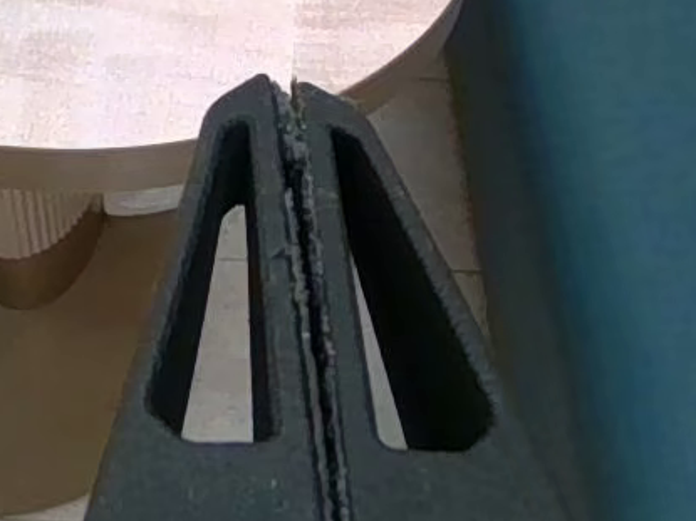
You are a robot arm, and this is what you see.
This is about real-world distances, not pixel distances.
Tell me how far it is between pixel (597, 5) and pixel (2, 44).
Answer:
Approx. 52.8 cm
What's the depth of pixel (659, 46) in this frame?
Answer:
Approx. 73.9 cm
Check whether the distance from the camera to the pedestal @ (19, 245) is below 200 cm. Reply YES or NO.
Answer:
YES
